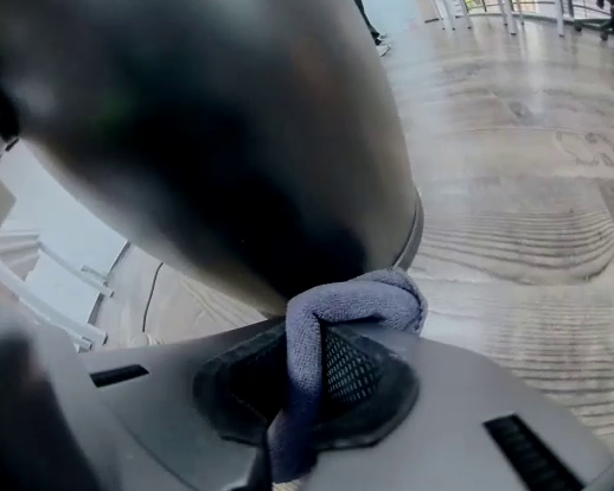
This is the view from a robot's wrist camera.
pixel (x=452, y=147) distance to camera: 0.151 m
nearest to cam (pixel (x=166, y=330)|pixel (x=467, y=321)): pixel (x=467, y=321)
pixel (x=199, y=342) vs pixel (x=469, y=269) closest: pixel (x=199, y=342)
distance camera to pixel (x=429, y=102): 0.218 m
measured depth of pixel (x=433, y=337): 0.092 m
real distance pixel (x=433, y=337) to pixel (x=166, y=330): 0.379 m
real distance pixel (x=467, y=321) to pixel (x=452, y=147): 0.185 m
